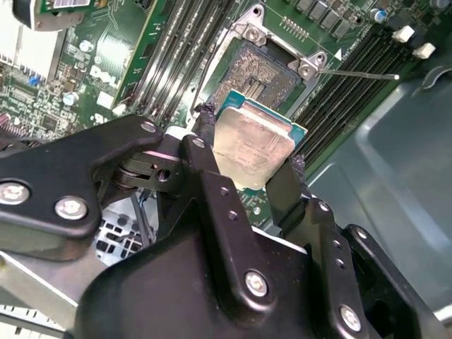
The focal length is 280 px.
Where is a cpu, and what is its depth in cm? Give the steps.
Position in the image: (258, 138)
Endpoints: (215, 125), (281, 164)
Size in the image = sqrt((281 - 215)**2 + (164 - 125)**2) = 77 px
Actual size ~ 4.1 cm
Distance = focal length * actual size / size in the image = 280 * 4.1 / 77 = 14.9 cm
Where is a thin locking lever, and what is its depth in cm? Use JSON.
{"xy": [360, 74], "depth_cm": 15.9}
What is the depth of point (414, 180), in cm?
16.6
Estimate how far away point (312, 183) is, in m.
0.254
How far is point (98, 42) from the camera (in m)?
0.199
